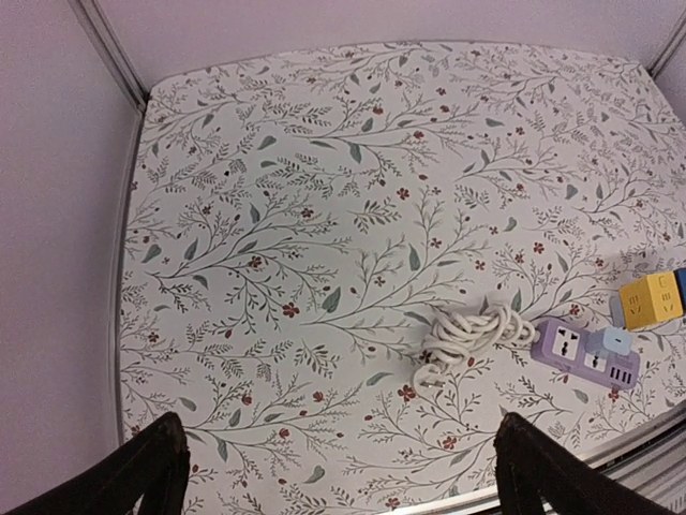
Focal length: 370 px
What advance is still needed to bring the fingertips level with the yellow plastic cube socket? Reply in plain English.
That'd be 20.6 cm.
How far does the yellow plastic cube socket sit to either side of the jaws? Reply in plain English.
36.6 cm to the right, approximately.
